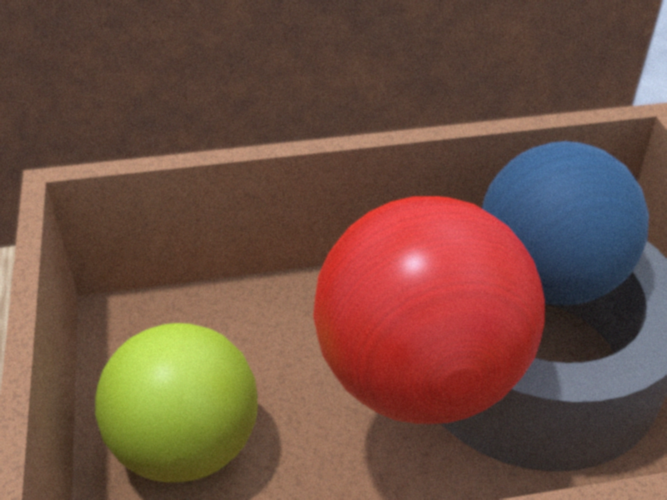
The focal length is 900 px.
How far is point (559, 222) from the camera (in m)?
0.336
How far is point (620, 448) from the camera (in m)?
0.367
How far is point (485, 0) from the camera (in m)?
0.830
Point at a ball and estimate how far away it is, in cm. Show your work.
Location: (573, 217)
Edge pixels: (529, 150), (619, 284)
Span in pixels = √((619 - 529)² + (284 - 150)²) = 161 px
Physical span ≈ 6.3 cm
Distance from the camera = focal length · physical span / span in pixels = 900 · 6.3 / 161 = 35.2 cm
